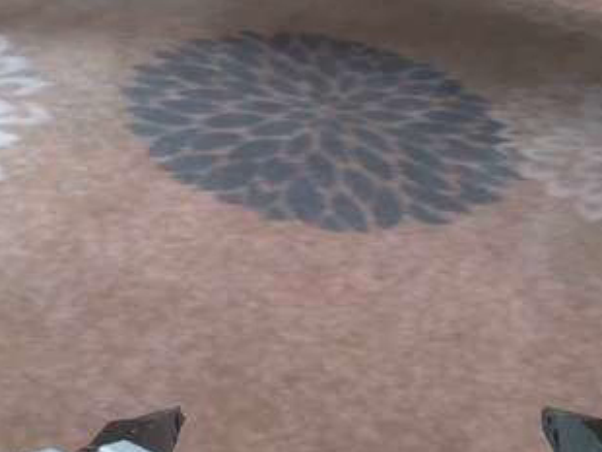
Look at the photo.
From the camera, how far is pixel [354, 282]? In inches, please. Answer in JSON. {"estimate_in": 21.2}
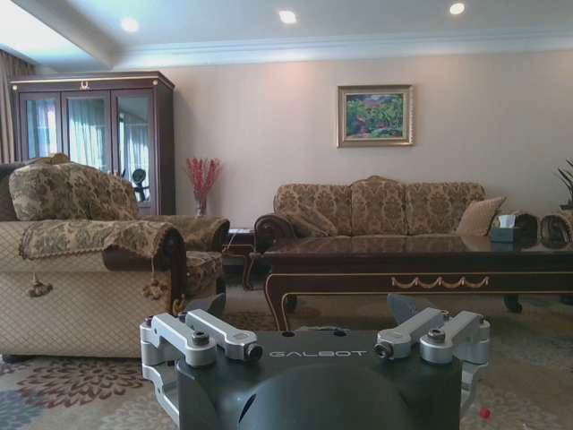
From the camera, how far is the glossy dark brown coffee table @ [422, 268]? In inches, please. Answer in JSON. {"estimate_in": 65.0}
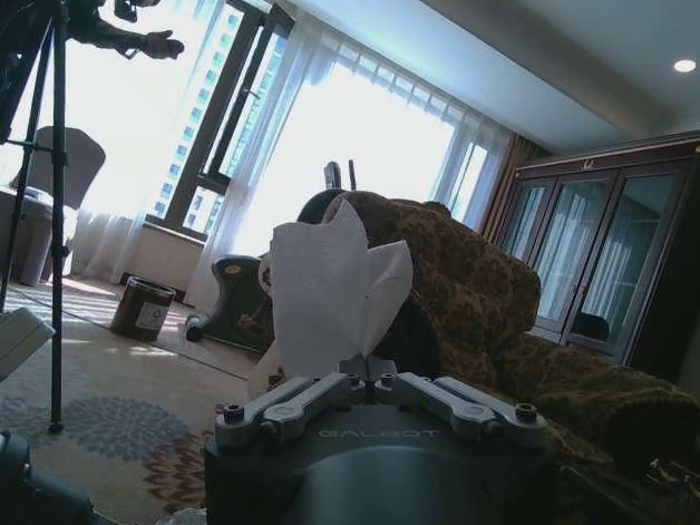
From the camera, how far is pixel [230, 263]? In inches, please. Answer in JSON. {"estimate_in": 95.0}
